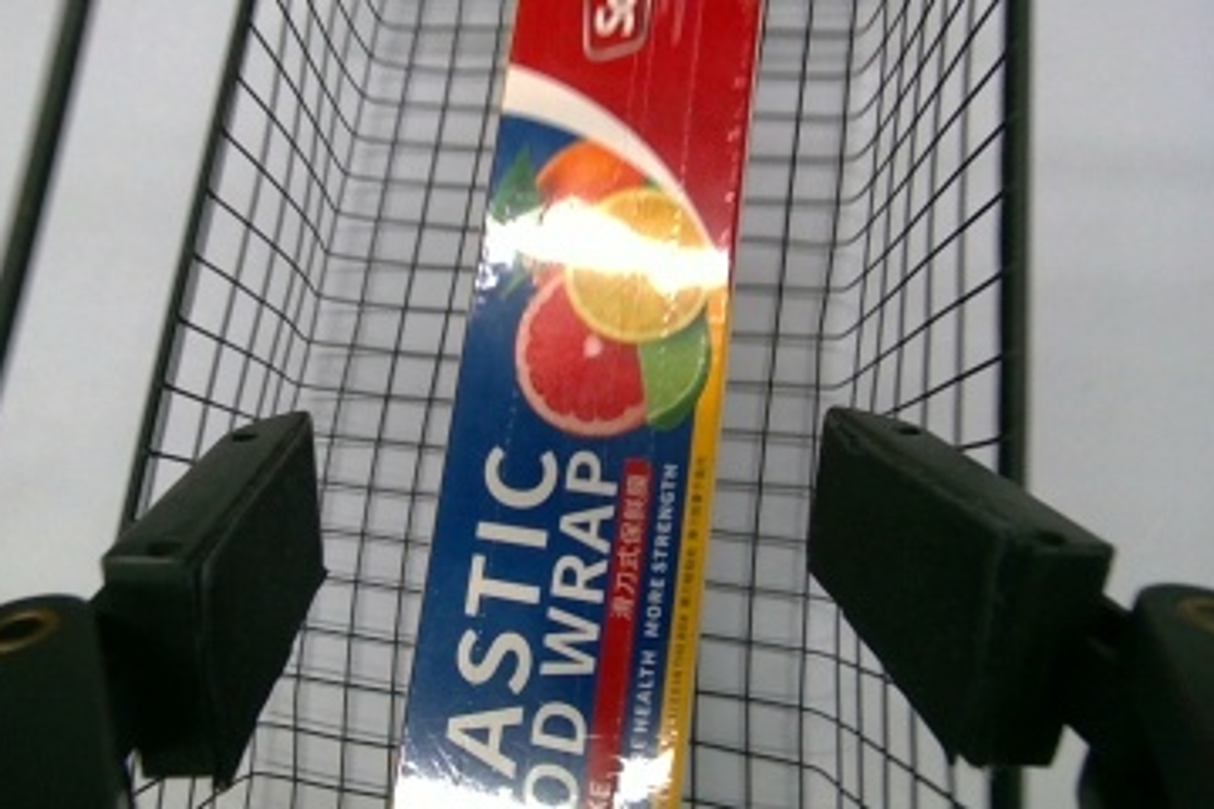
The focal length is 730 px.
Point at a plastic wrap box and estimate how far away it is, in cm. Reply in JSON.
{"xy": [601, 419], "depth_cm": 13.8}
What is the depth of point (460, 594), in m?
0.137
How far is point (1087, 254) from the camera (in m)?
0.186
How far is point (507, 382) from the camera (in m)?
0.143
